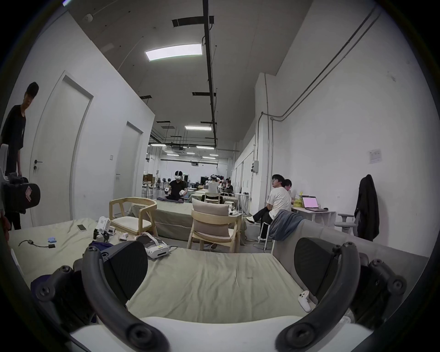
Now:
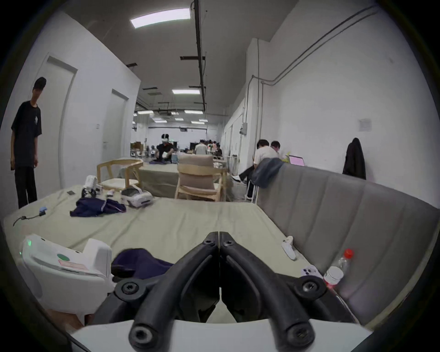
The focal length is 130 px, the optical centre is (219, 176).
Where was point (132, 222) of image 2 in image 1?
[151, 277]
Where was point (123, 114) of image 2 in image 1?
[137, 147]
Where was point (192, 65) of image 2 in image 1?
[203, 101]
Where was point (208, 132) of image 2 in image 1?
[219, 166]
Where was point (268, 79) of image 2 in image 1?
[277, 115]
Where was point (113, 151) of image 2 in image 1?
[126, 183]
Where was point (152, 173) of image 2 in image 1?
[165, 213]
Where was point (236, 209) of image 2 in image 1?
[253, 261]
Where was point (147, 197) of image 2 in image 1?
[164, 249]
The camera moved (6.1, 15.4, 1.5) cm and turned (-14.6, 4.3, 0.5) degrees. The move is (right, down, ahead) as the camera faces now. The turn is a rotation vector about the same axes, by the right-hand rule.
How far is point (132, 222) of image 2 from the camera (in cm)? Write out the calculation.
Same point in image 1: (151, 277)
Lens distortion: too large to triangulate
Depth by eye ~ 56.6 cm
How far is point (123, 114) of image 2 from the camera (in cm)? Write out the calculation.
Same point in image 1: (137, 147)
Lens distortion: too large to triangulate
Depth by eye ~ 267.3 cm
